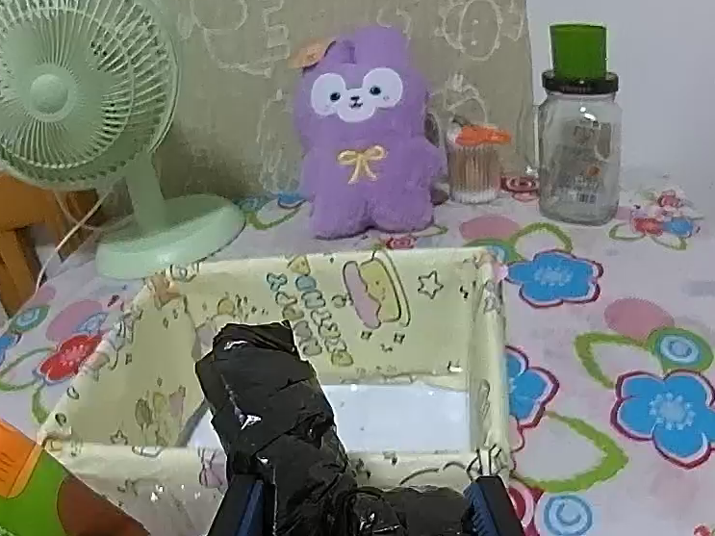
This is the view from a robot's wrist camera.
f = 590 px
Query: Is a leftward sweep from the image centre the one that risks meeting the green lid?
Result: no
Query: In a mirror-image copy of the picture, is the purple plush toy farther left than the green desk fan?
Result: yes
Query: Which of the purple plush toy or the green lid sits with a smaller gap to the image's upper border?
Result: the green lid
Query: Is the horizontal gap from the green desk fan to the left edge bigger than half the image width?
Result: no
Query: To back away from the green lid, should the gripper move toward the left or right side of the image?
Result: left
